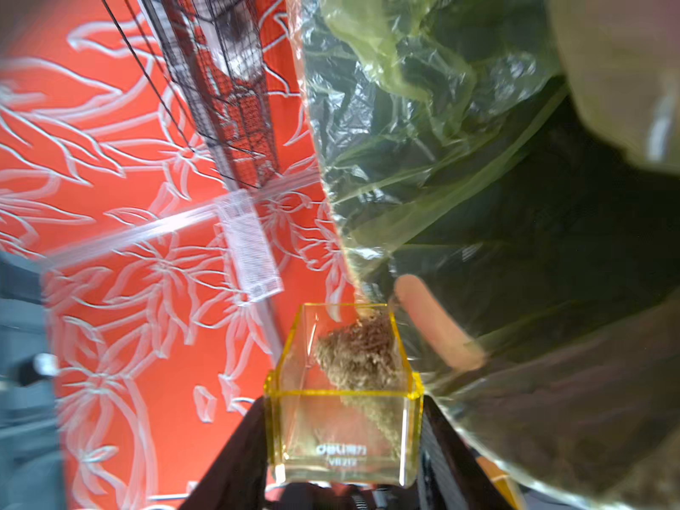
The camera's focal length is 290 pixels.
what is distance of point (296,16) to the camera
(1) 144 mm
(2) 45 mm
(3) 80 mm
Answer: (1) 144 mm
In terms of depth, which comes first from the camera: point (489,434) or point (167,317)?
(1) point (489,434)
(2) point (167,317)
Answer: (1) point (489,434)
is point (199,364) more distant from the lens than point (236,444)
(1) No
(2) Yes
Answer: (2) Yes
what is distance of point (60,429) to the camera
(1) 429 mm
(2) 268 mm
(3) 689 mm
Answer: (3) 689 mm
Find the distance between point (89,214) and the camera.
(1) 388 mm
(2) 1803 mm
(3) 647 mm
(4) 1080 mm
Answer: (3) 647 mm
